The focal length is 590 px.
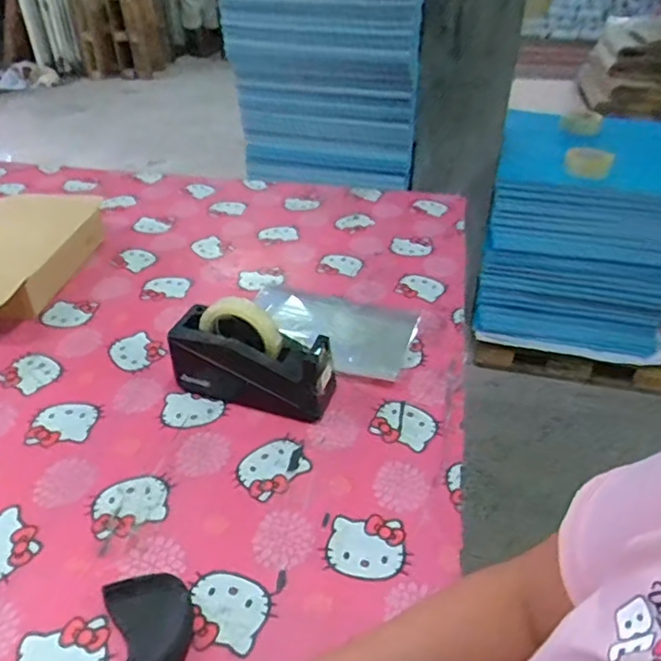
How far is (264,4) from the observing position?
1.631 metres

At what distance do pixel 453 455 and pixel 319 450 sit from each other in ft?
0.517

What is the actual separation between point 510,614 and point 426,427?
32.2 cm

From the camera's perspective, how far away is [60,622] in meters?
0.548

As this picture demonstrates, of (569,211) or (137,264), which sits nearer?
(137,264)

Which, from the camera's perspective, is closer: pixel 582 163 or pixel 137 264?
pixel 137 264

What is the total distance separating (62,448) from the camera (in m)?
0.724

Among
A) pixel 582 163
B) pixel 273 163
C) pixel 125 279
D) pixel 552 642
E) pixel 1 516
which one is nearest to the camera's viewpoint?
pixel 552 642

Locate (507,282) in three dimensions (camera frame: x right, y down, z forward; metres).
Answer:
(0.551, -0.148, 1.840)

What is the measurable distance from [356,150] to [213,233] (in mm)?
800

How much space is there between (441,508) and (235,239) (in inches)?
27.18

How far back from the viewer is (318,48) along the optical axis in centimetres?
168.9

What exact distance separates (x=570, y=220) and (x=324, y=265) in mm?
1032

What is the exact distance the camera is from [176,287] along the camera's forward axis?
1.016m

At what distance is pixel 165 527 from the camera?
62.6 cm

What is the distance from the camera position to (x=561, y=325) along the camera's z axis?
186.1cm

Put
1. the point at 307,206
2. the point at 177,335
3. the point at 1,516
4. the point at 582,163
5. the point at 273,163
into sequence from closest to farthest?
the point at 1,516 < the point at 177,335 < the point at 307,206 < the point at 582,163 < the point at 273,163

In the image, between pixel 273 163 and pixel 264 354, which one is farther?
pixel 273 163

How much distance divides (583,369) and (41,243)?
1.604 meters

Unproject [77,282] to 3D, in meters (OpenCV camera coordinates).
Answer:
(-0.447, -0.086, 1.043)

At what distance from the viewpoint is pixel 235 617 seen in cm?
54.8

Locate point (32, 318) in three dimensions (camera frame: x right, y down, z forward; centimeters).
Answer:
(-47.9, -2.0, 95.0)

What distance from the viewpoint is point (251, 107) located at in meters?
1.891
